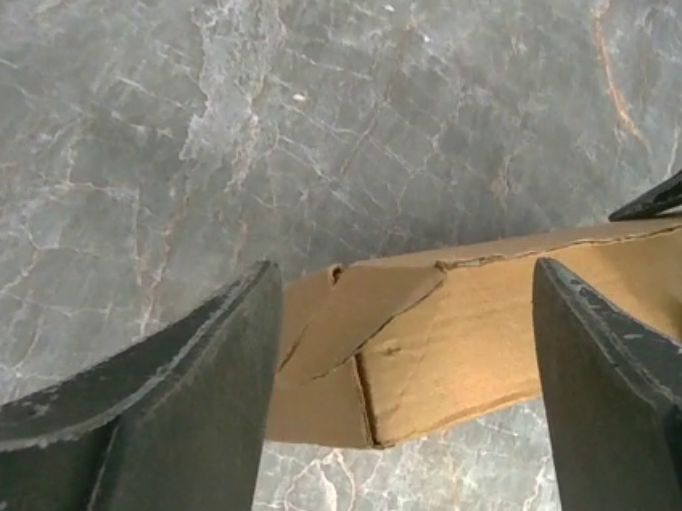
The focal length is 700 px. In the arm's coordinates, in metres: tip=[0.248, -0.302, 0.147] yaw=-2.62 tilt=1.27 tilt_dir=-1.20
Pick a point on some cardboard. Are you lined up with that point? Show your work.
Cardboard: at (409, 336)
Spot straight below the gripper: (299, 322)
Error right in the picture ≈ 0.024 m
Error up in the picture ≈ -0.007 m
Picture right, in the arm's axes = (cos(yaw), sin(yaw)) = (cos(-2.62), sin(-2.62)) = (-0.867, -0.498)
Picture up, in the arm's axes = (-sin(yaw), cos(yaw)) = (0.498, -0.867)
Move = error right * picture right + error up * picture up = 0.024 * (-0.867, -0.498) + (-0.007) * (0.498, -0.867) = (-0.024, -0.006) m
Goal = tip + move = (0.248, -0.302) + (-0.024, -0.006) = (0.224, -0.308) m
Distance to move = sqrt((-0.024)^2 + (-0.006)^2) = 0.025 m
Lined up (within 0.02 m)? 0.025 >= 0.02, so no
